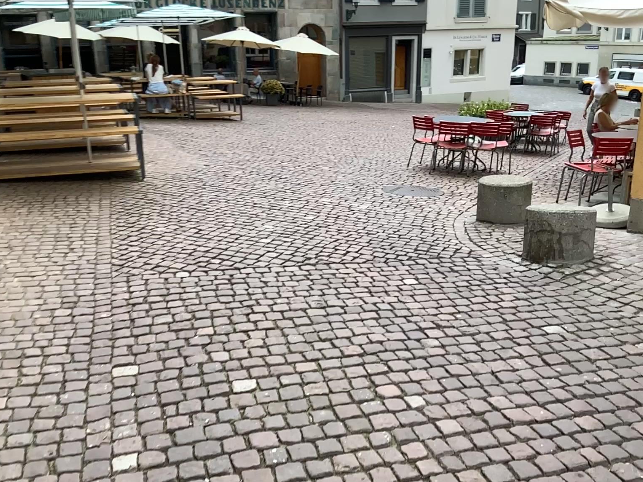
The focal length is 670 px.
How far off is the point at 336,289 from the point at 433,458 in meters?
1.87

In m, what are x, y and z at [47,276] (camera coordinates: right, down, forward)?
(-1.81, 0.24, 4.44)

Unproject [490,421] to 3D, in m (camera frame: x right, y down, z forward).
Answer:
(0.69, 0.73, 2.70)

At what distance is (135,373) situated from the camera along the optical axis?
122 inches

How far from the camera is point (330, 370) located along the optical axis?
10.3 feet

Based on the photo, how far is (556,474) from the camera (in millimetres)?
2347

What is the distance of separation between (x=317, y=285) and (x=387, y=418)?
163 centimetres

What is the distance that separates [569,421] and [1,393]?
95.2 inches

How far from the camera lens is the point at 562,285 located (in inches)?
173

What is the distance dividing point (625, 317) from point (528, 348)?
83 cm

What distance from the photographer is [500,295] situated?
4.20 metres

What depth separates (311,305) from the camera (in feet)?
13.0

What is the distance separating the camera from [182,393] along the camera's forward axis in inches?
115

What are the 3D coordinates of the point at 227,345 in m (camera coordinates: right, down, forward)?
(-0.48, 0.53, 3.40)

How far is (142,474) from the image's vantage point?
7.75 ft

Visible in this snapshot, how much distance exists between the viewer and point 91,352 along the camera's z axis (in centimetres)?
333
